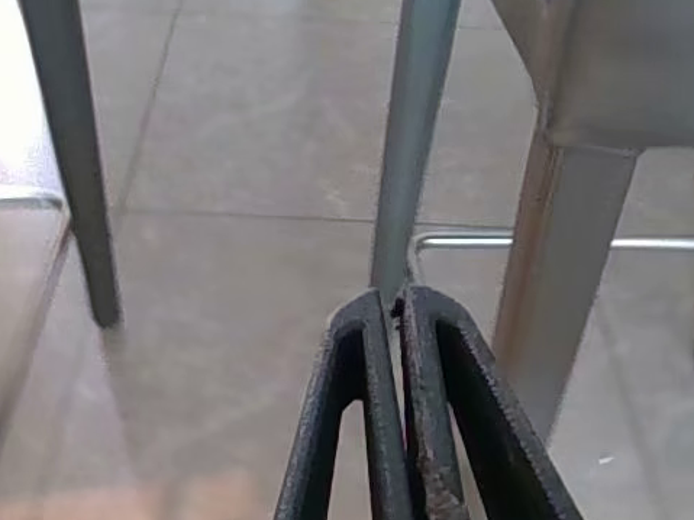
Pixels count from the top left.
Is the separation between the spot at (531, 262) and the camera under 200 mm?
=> no
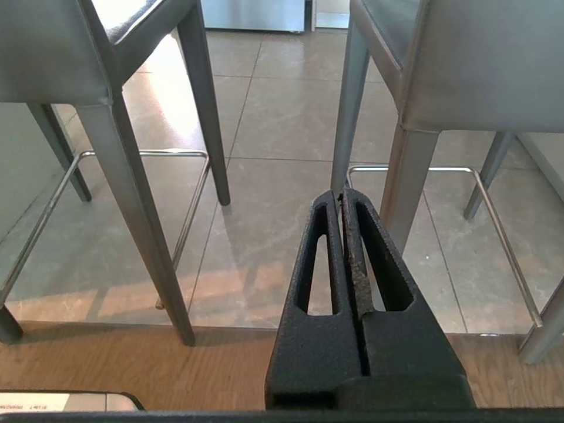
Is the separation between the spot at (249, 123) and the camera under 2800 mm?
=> yes
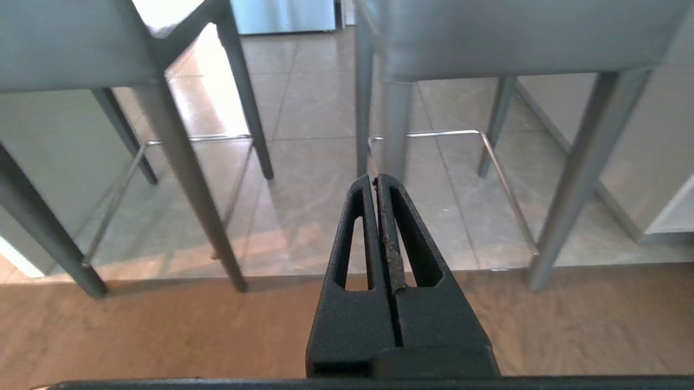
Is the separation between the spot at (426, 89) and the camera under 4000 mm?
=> yes
